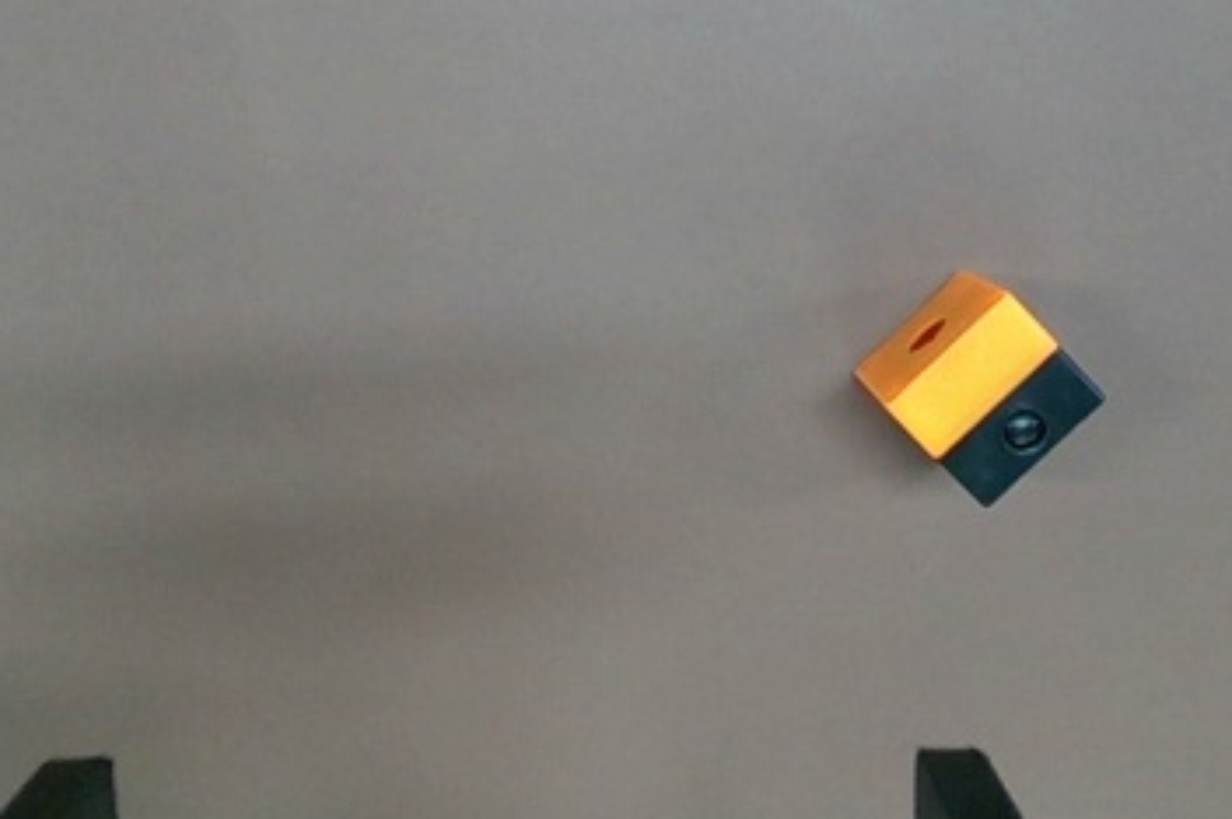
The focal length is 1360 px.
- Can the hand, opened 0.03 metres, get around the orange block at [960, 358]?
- no
